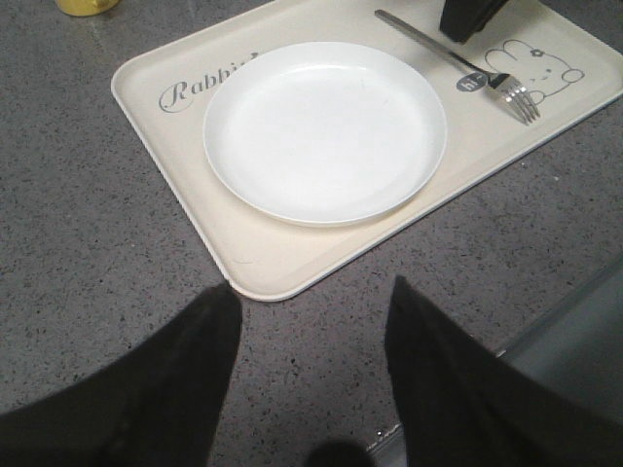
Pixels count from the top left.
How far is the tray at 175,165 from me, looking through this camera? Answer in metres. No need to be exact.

0.37

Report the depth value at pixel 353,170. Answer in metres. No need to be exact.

0.36

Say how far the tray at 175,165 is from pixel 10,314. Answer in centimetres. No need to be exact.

15

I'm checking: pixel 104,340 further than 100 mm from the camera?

Yes

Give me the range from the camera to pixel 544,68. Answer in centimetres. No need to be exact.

41

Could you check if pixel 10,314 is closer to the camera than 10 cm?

No

